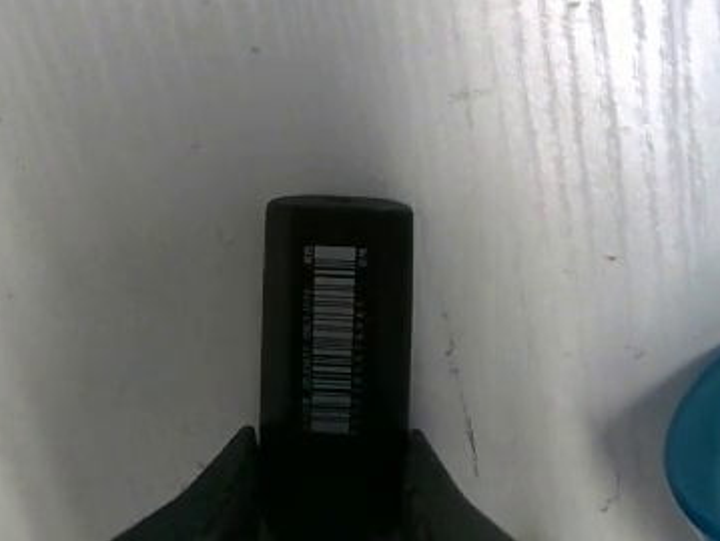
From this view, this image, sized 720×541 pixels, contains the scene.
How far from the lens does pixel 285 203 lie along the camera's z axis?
4.92 inches

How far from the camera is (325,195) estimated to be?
0.132 metres

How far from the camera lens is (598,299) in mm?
134

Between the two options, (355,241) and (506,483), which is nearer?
(355,241)

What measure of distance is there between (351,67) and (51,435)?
3.52 inches

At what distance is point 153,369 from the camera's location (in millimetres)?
144

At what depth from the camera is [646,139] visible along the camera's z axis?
126mm

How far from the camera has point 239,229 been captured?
135 mm

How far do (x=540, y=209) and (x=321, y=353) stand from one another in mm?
43

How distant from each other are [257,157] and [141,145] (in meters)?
0.019

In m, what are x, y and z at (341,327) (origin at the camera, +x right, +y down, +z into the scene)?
(-0.003, 0.009, 0.127)

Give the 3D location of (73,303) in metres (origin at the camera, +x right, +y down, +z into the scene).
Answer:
(-0.051, 0.006, 0.141)

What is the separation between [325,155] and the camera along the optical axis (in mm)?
130

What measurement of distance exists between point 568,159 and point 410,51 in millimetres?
30

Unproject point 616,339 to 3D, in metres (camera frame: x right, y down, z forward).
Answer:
(0.045, 0.012, 0.136)

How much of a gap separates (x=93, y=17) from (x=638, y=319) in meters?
0.101

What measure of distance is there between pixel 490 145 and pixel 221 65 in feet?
0.145

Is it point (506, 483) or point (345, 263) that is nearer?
point (345, 263)

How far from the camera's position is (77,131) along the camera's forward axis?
132mm

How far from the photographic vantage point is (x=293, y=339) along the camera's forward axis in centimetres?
12.7
